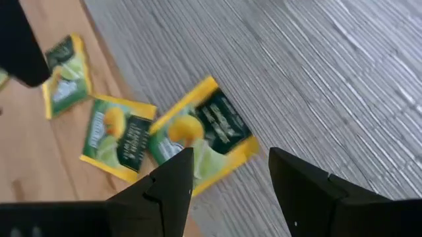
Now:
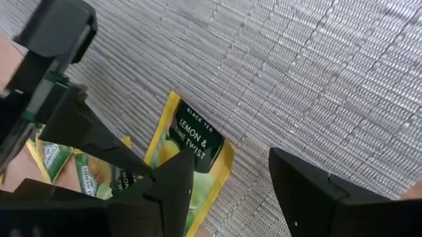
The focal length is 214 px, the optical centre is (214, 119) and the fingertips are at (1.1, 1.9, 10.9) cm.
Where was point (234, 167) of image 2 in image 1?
[251, 157]
